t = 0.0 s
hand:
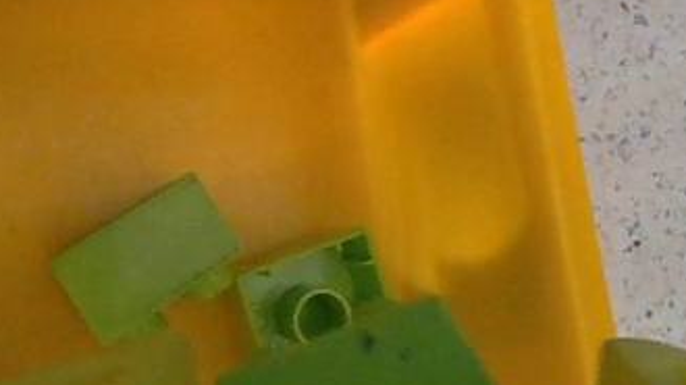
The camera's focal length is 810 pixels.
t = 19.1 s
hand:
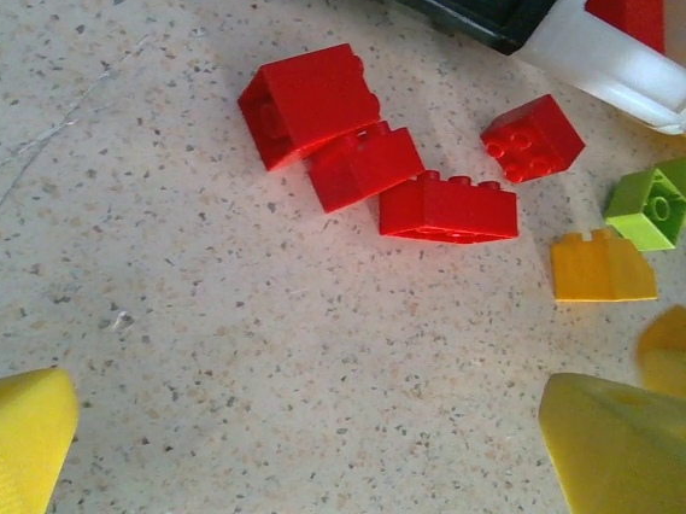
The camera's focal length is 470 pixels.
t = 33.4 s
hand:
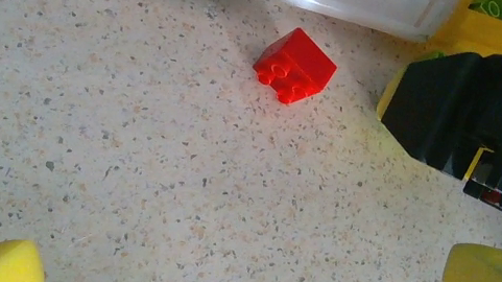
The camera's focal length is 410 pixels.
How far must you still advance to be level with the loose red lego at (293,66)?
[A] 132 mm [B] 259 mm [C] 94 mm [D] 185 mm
[A]
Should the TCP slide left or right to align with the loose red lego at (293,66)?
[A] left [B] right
[B]
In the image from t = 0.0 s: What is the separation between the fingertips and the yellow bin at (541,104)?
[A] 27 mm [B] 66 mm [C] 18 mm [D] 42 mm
[B]
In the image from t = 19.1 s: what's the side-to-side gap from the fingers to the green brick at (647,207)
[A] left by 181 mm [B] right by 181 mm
[B]
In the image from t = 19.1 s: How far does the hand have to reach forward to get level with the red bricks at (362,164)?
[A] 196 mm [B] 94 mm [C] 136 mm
[B]
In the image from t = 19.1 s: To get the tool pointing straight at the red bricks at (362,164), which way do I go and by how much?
Right by 19 mm, up by 15 mm.
